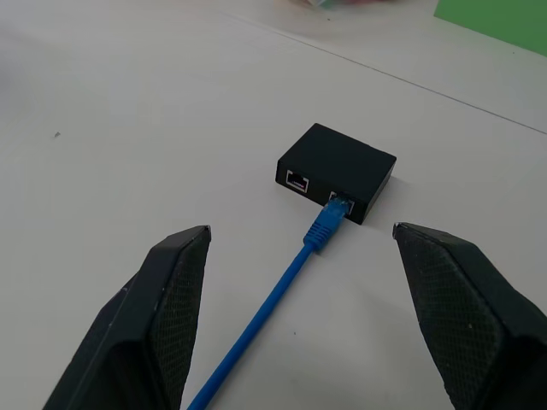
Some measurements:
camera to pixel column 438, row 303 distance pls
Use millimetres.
about 77 mm
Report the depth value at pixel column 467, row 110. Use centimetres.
about 26.4 cm
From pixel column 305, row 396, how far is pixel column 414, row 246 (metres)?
about 0.067 m
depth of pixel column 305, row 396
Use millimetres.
about 117 mm
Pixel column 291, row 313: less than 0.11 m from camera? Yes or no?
no
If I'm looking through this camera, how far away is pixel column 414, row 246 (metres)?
about 0.091 m
